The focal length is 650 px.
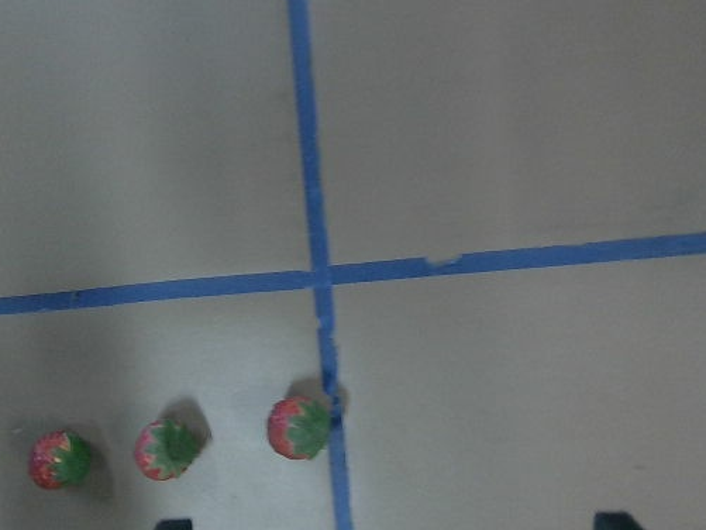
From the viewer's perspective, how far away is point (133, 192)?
1.125 ft

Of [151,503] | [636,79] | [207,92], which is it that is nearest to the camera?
[636,79]

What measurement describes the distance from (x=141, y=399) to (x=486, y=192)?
214mm

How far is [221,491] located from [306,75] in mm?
225

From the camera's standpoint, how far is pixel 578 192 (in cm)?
31.1

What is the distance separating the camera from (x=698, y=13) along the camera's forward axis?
0.295 meters

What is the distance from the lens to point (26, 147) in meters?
0.349

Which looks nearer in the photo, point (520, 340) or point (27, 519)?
point (520, 340)

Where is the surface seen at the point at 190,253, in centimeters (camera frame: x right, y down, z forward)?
(-8.5, -0.6, 34.2)

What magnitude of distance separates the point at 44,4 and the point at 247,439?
25.0cm

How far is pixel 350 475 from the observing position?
341mm

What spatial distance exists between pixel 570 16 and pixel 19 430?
0.363m

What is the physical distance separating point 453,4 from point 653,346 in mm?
186

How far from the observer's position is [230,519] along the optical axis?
354 mm

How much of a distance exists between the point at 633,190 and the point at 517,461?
0.469ft

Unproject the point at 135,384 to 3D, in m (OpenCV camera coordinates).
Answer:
(-0.119, 0.065, 0.354)

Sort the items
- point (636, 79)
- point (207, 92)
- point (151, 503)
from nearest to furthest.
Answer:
point (636, 79) → point (207, 92) → point (151, 503)

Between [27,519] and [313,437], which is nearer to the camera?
[313,437]

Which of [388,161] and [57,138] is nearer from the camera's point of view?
[388,161]

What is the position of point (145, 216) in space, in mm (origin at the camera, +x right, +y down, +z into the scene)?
(-109, -25, 343)

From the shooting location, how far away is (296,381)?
13.41 inches

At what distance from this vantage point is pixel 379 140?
0.322 metres

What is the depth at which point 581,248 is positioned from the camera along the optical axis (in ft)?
1.027
